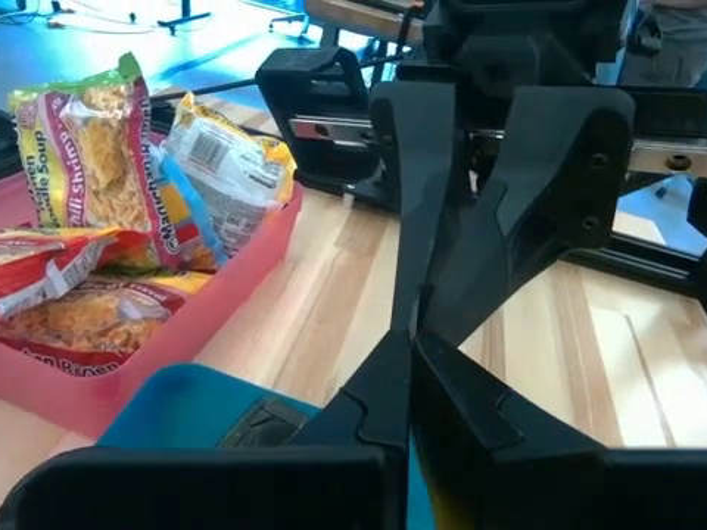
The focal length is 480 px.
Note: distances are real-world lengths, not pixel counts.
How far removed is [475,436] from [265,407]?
17.8 cm

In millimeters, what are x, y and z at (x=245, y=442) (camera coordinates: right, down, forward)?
(-46, 76, 204)

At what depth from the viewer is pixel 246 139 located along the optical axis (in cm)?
40.7

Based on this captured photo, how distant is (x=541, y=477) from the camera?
45mm

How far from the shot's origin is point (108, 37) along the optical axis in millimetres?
3469

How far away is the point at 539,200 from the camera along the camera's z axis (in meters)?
0.124

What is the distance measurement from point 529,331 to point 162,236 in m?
0.317

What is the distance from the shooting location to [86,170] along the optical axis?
316 millimetres

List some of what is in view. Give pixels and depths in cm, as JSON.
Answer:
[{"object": "pink tray", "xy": [30, 367], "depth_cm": 24.2}]

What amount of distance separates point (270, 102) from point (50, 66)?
11.108ft

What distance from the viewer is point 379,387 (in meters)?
0.075

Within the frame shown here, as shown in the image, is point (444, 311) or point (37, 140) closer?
point (444, 311)

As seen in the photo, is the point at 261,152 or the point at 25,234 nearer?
the point at 25,234

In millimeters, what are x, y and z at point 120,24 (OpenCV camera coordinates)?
(-1782, -1842, 3704)

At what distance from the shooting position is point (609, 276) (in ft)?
1.751

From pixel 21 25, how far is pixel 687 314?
13.898 ft

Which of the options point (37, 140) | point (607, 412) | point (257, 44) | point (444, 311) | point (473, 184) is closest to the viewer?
point (444, 311)

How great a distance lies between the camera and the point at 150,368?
27.4 centimetres
